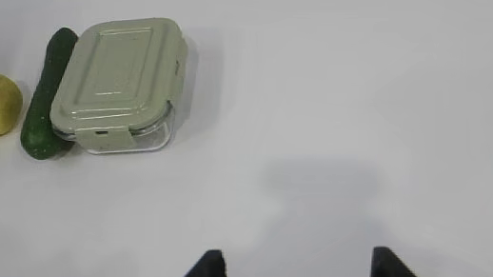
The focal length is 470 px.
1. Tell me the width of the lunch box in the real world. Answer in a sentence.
A grasp on the lunch box requires a jaw opening of about 109 millimetres.
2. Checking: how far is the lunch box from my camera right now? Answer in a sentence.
The distance between the lens and the lunch box is 410 millimetres.
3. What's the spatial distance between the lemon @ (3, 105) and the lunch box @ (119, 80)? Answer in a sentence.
Going straight from the lemon to the lunch box covers 133 millimetres.
